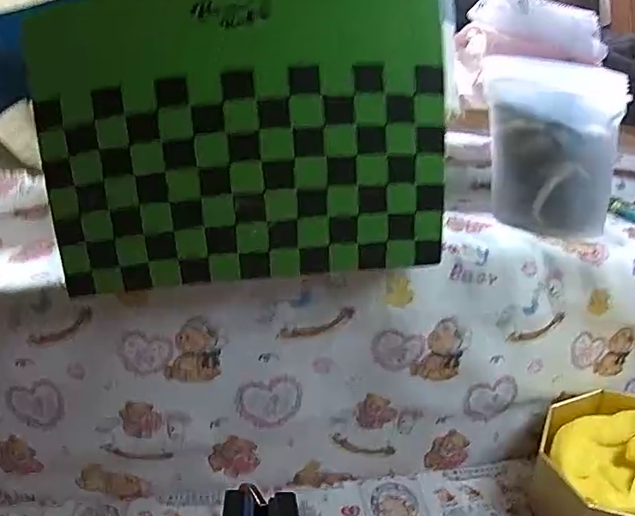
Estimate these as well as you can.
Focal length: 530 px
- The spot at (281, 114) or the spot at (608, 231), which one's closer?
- The spot at (281, 114)
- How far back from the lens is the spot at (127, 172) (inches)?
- Around 8.0 inches
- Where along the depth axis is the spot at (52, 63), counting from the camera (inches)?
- Around 7.2 inches
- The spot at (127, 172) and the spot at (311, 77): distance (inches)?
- Around 3.3 inches
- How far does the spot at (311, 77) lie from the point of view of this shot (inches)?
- Around 8.0 inches
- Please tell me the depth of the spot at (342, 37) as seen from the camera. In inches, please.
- Around 7.9 inches
